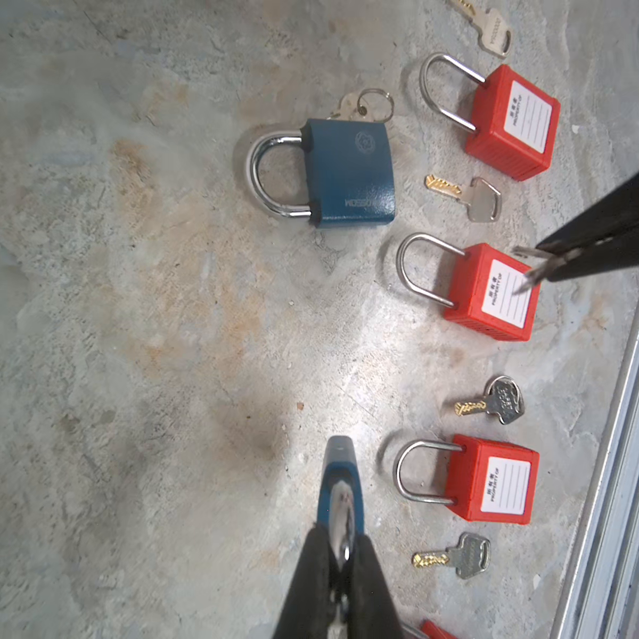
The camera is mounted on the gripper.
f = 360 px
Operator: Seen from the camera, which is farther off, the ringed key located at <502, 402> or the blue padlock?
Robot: the ringed key
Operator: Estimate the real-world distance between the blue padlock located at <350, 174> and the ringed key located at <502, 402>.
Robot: approximately 14.9 centimeters
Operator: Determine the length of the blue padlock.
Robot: approximately 6.8 centimeters
